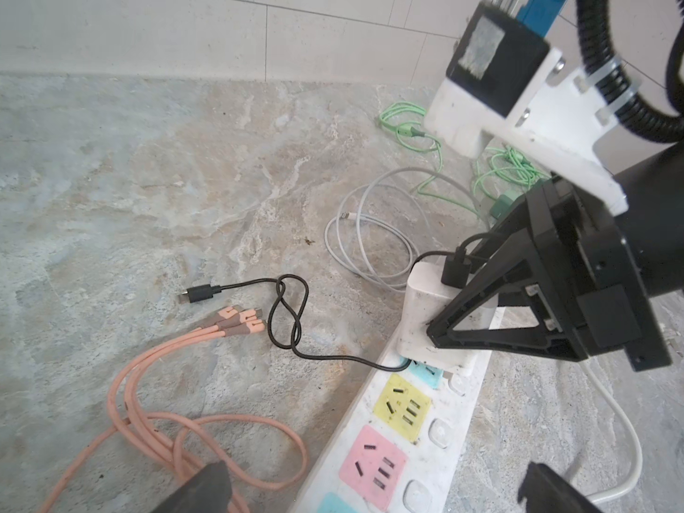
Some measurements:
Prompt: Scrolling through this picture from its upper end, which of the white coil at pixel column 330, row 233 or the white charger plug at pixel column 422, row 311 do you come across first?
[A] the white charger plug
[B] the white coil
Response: [B]

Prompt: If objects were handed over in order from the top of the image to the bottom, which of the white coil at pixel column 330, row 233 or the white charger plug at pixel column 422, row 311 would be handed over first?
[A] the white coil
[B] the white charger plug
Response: [A]

